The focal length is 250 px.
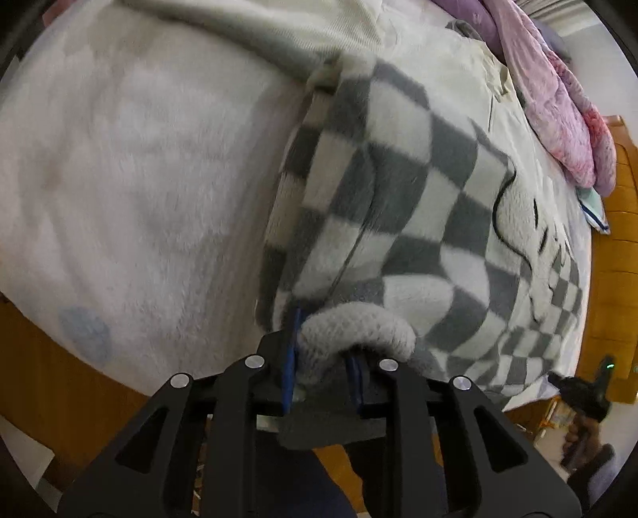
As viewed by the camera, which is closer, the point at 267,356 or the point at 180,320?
the point at 267,356

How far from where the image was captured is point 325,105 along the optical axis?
15.3 centimetres

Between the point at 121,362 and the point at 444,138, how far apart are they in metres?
0.312

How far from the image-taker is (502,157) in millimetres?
193

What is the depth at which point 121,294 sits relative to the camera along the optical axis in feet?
0.466

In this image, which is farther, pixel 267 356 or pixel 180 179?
pixel 180 179

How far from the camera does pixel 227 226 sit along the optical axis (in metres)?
0.171

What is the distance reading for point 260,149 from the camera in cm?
17.7

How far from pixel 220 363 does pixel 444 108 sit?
278 millimetres

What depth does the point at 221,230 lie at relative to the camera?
17.0 cm

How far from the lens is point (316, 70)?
16.8cm

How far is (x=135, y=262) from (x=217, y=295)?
0.071 m

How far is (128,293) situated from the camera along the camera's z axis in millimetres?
144

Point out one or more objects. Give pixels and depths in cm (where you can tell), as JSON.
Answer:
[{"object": "white fleece bedsheet", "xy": [139, 179], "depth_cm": 14.6}, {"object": "grey-and-white checkered fleece garment", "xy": [419, 199]}, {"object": "cream garment", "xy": [302, 28]}]

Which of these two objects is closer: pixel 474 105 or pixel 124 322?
pixel 124 322

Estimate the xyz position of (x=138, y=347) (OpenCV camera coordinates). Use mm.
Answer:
(-139, 68, 145)

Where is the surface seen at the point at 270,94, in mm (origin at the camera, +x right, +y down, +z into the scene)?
(-41, -144, 176)

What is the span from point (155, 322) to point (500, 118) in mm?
524
